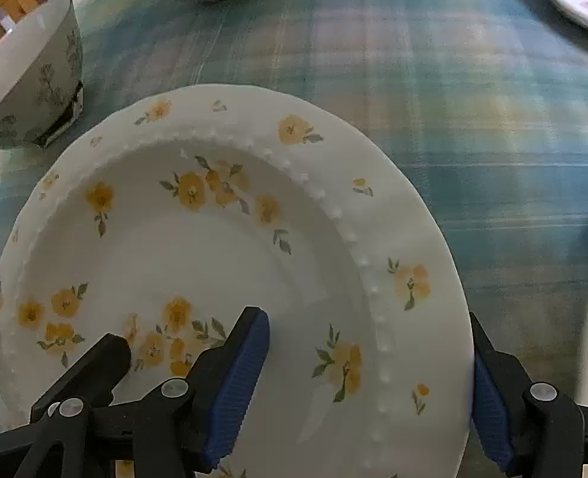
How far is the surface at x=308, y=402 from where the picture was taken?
Roughly 109mm from the viewpoint.

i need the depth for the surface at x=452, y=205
153mm.

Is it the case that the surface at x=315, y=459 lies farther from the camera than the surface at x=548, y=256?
no

